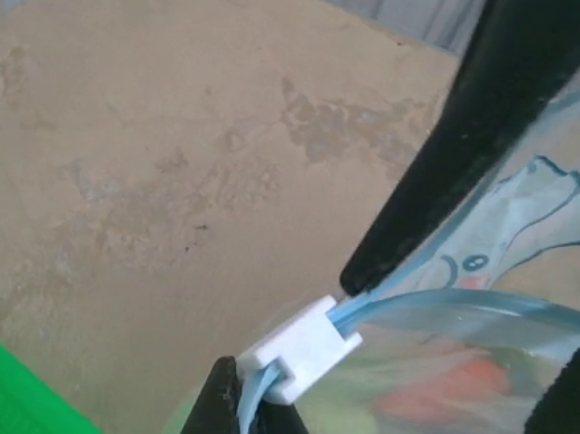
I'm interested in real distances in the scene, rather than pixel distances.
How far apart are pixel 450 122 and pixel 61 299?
394 mm

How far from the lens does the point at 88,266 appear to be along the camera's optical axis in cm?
41.3

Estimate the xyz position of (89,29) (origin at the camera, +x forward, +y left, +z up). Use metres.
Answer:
(0.551, 0.224, 0.210)

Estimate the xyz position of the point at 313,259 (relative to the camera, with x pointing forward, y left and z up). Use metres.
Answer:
(0.459, -0.020, -0.037)

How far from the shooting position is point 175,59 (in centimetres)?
55.2

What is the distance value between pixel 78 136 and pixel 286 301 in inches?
9.87

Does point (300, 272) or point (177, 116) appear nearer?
point (300, 272)

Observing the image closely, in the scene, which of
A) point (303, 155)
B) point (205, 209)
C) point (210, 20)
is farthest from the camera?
point (210, 20)

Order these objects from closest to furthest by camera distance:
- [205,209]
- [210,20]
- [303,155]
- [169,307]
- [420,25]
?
[169,307], [205,209], [303,155], [210,20], [420,25]

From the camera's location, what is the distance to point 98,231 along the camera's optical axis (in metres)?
0.431

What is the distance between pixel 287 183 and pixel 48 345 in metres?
0.251

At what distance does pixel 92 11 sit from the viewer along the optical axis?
0.567 meters

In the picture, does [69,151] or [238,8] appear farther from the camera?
[238,8]

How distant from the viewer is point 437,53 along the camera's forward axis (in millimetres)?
637

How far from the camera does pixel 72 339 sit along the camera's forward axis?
0.381 metres

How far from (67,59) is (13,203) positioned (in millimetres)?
184

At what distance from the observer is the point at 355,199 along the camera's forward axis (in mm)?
501

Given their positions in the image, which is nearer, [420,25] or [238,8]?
[238,8]

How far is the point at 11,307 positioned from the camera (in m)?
0.383

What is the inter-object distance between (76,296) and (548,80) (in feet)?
1.313

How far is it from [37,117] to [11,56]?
9.2cm

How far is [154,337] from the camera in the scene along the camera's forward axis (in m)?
0.395

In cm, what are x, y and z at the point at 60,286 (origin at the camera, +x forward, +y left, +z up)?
(40.0, 18.5, -5.6)
